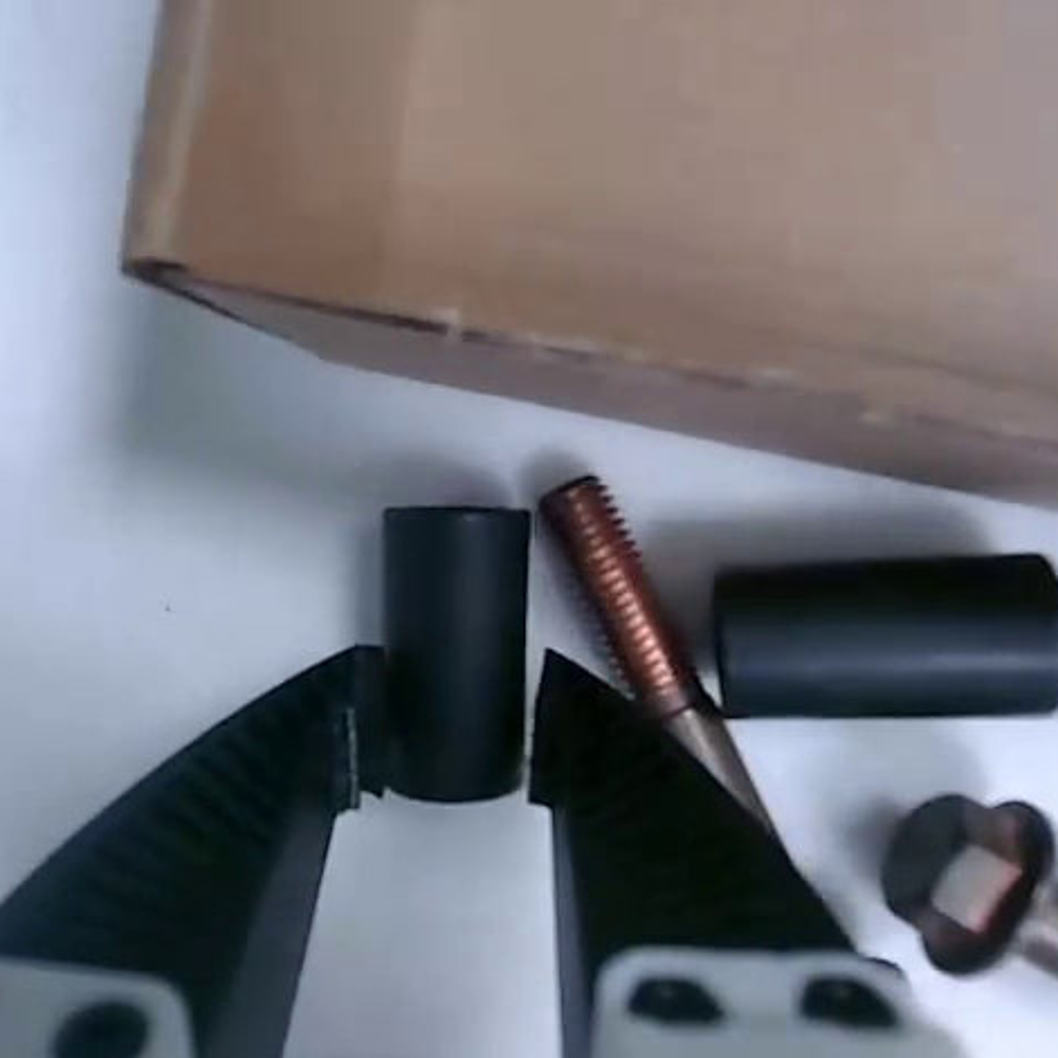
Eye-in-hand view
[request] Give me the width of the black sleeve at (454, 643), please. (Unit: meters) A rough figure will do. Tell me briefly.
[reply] Around 0.02 m, I'd say.
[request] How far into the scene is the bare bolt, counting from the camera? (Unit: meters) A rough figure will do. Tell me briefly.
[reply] 0.13 m, roughly.
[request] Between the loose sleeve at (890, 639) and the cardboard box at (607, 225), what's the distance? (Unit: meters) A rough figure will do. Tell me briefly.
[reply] The distance is about 0.06 m.
